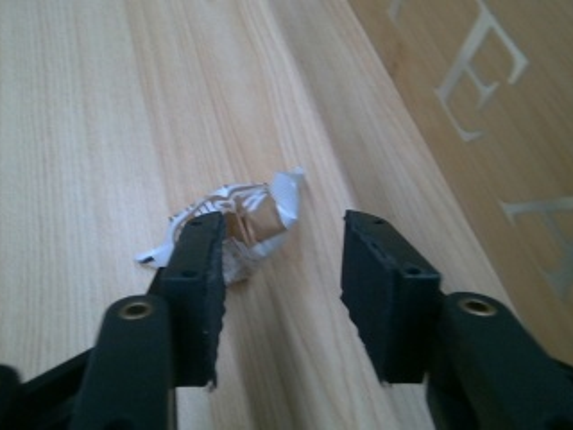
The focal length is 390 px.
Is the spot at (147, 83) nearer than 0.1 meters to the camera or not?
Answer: no
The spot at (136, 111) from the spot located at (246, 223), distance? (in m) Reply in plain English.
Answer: Approximately 0.091 meters.
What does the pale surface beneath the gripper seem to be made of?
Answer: It seems to be made of wood or a wood-look material.
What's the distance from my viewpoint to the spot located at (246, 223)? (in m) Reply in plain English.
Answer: 0.100 meters, roughly.
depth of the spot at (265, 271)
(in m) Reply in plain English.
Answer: The depth is 0.132 meters.
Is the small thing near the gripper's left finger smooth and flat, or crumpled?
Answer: It is crumpled.
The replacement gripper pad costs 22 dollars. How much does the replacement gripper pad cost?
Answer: 22 dollars
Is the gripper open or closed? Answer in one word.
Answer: Open
